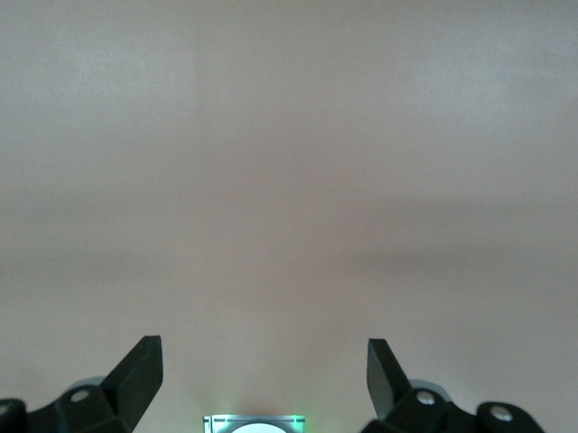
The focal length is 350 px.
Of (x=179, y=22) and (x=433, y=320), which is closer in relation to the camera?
(x=179, y=22)

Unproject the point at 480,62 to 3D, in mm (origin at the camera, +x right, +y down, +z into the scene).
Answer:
(276, -227, 506)

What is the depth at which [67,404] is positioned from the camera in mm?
101

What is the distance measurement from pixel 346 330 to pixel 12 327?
0.582 metres

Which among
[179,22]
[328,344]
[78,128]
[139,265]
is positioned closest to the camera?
[179,22]

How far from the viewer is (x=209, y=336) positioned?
0.613 m

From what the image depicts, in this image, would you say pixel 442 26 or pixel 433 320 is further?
pixel 433 320

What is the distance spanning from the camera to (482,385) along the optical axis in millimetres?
648

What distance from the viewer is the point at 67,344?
612 millimetres

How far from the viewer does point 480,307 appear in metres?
0.607

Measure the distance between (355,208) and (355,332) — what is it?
22.4cm

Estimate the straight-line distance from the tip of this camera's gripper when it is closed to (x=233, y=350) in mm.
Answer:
497

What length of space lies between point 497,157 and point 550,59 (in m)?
0.153

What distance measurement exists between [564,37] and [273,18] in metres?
0.419

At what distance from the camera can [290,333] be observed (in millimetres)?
614

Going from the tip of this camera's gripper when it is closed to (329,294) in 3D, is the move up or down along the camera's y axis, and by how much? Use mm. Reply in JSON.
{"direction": "down", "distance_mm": 71}

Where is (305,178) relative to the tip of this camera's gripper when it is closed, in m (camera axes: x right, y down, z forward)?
(0.033, -0.122, 0.384)

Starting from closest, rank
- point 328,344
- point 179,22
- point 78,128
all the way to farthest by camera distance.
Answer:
point 179,22, point 78,128, point 328,344

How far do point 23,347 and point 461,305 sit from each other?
774 mm

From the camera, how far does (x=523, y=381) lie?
0.646 m

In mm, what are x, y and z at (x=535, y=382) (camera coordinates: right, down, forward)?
(456, 309, 647)

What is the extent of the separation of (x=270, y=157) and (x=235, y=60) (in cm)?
14.7

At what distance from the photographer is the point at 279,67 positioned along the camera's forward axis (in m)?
0.503

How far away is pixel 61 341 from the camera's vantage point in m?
0.611

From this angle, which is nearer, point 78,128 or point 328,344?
point 78,128

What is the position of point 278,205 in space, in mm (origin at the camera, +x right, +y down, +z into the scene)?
(-20, -20, 558)

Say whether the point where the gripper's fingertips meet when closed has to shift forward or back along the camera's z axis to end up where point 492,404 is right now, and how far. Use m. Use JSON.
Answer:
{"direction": "back", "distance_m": 0.064}
